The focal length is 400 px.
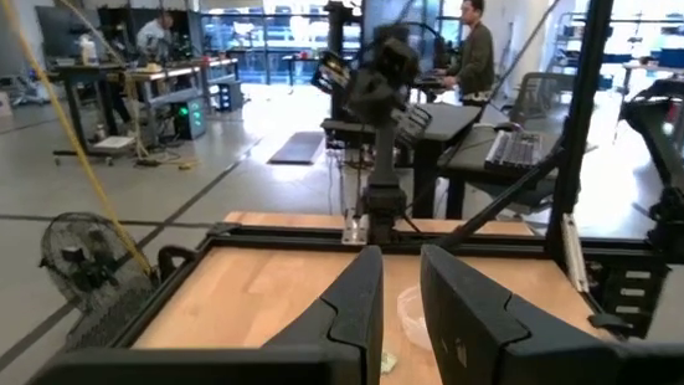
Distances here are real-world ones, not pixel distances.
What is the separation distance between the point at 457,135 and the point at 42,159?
466.4 centimetres

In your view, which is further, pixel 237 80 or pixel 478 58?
pixel 237 80

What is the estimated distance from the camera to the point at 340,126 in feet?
4.474

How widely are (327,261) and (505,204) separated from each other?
37.6 cm

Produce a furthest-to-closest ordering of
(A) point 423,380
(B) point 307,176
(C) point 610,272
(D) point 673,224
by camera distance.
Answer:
1. (B) point 307,176
2. (C) point 610,272
3. (D) point 673,224
4. (A) point 423,380

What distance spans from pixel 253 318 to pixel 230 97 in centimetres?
535.4

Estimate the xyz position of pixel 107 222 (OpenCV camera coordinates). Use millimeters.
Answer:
(-1003, 130, 1761)

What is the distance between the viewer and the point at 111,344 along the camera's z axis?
0.581 meters

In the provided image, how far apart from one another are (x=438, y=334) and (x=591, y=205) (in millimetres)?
3548

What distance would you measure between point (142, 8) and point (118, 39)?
2.304 feet

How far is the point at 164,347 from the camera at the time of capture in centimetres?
60.1

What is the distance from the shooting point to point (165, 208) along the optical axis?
324.0 cm

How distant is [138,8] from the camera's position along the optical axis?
5.041 metres

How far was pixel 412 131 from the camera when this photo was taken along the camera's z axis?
1.897ft

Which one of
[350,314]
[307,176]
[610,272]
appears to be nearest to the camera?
[350,314]

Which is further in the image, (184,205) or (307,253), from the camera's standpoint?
(184,205)

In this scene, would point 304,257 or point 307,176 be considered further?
point 307,176

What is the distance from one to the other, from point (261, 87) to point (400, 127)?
5336 millimetres

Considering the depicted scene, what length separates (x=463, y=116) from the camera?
1563mm

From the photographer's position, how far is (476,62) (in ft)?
10.583

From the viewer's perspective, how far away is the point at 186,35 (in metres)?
5.114

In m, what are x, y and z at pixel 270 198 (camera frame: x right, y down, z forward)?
(-0.598, 0.046, 3.409)

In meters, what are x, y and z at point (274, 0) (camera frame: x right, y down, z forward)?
(-0.844, -2.432, 5.091)
